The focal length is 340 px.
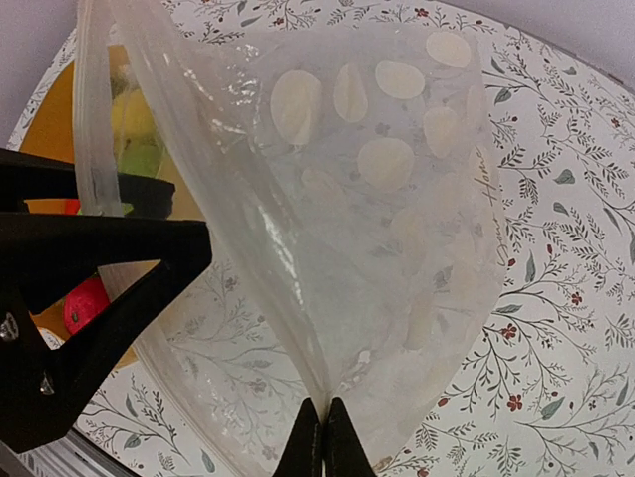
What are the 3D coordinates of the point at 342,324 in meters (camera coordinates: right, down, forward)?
(0.022, 0.075, 0.290)

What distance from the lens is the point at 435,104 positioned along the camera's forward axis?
0.331 meters

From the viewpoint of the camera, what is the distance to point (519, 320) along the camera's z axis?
289 mm

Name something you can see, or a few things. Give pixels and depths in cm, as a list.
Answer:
- zip-top bag [397,199]: 31.1 cm

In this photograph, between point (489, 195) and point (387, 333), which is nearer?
point (387, 333)

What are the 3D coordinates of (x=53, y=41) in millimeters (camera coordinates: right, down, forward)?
(-521, -386, 448)

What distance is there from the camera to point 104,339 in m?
0.081

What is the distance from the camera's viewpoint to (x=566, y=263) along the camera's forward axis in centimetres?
29.1

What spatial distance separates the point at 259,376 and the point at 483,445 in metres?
0.238

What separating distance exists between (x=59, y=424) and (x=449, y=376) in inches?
11.95

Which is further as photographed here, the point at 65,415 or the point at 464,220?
the point at 464,220

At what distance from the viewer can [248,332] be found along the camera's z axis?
312 mm

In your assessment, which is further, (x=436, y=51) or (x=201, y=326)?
(x=436, y=51)

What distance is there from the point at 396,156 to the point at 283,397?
0.843 feet

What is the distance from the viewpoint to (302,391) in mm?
300

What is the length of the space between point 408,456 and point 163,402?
258mm

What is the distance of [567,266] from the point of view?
291 mm

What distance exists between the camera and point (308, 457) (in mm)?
69
